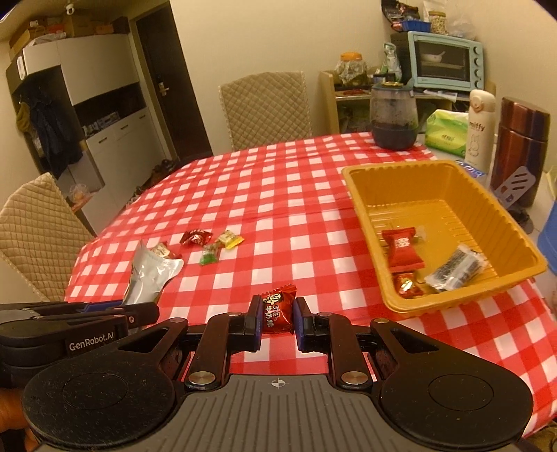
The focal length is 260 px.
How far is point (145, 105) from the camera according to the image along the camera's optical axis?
259.8 cm

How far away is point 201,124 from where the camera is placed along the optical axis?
2890 millimetres

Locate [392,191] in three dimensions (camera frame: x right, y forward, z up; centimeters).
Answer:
(19.0, 39.8, 8.2)

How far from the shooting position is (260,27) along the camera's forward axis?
1.065 m

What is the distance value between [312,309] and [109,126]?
2685 mm

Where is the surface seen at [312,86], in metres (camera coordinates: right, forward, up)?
(0.193, 1.259, 0.859)

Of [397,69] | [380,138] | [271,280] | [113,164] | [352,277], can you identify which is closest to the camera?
[352,277]

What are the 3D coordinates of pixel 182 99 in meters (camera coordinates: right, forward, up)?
(-1.153, 2.700, 1.723)

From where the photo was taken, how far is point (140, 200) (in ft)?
2.100

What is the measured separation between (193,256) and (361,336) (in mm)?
361

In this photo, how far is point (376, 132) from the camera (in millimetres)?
578

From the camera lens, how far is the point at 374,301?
0.278m

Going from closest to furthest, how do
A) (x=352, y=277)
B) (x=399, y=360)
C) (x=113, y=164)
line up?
(x=399, y=360) → (x=352, y=277) → (x=113, y=164)

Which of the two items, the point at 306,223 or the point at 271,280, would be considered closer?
the point at 271,280

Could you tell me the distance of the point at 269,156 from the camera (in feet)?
2.217

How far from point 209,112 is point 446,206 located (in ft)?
4.662

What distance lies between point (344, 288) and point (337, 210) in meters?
0.163

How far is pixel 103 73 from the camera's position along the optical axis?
1788 millimetres

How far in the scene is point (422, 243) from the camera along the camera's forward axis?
32.9 centimetres

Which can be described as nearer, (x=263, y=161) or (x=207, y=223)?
(x=207, y=223)

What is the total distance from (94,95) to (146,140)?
3.077 feet

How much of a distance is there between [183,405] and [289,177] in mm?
532
